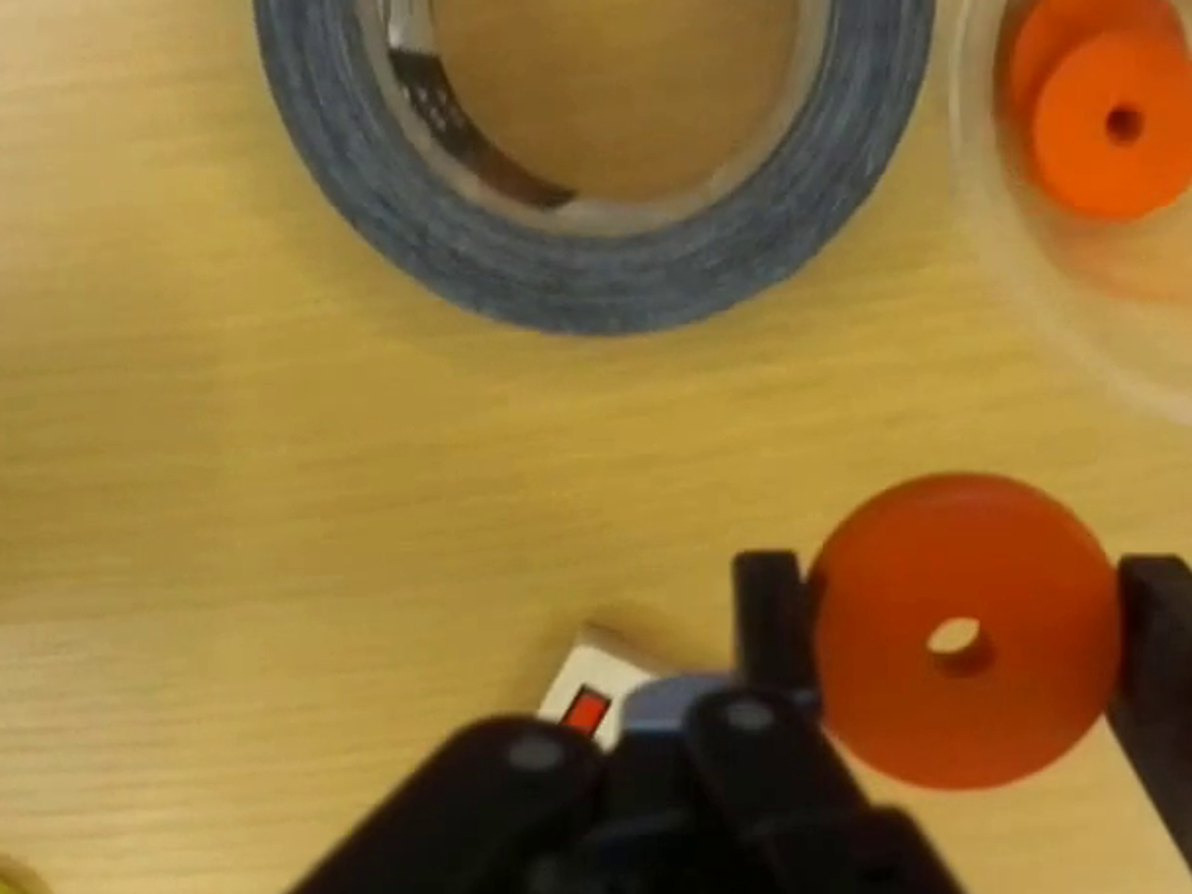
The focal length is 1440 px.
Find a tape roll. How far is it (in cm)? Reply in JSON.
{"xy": [544, 258], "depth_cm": 26.6}
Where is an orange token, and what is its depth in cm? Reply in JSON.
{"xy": [963, 576], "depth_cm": 16.0}
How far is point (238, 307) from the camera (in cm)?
31.8
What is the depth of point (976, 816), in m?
0.35
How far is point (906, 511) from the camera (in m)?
0.16
